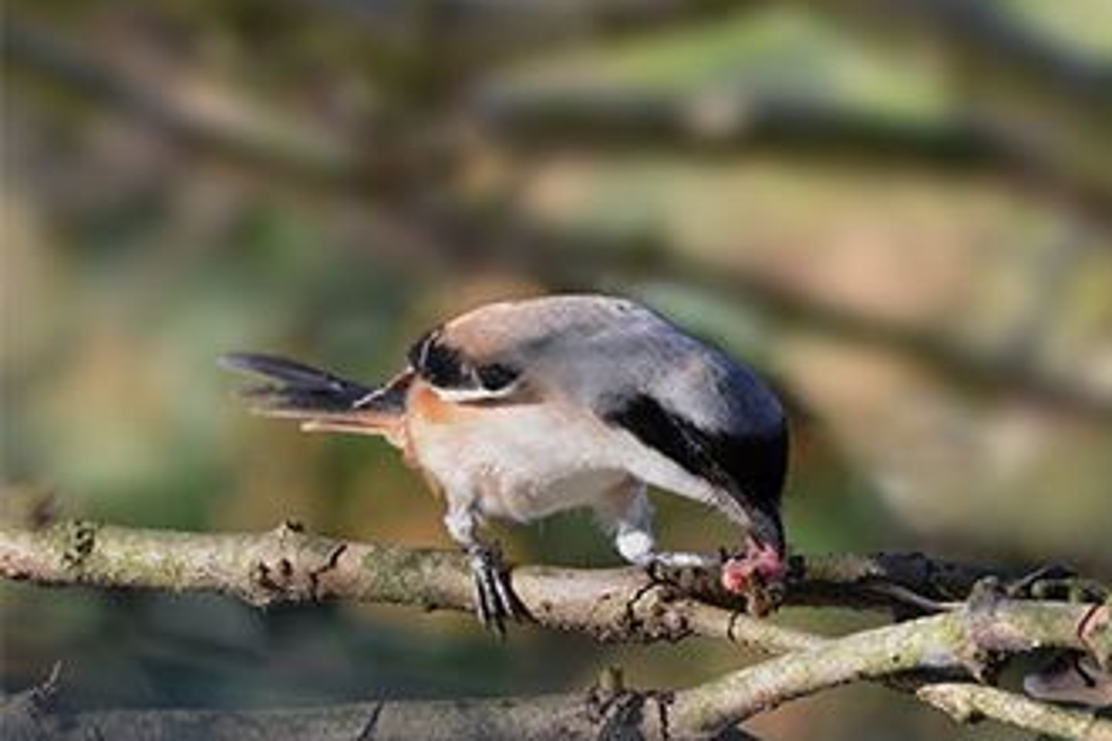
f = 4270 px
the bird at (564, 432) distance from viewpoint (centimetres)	119.1
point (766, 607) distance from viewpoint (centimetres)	101.6
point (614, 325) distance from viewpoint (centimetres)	113.4
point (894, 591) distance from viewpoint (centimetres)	98.5
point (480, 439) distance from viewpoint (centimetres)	123.2
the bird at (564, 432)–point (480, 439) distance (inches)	1.9
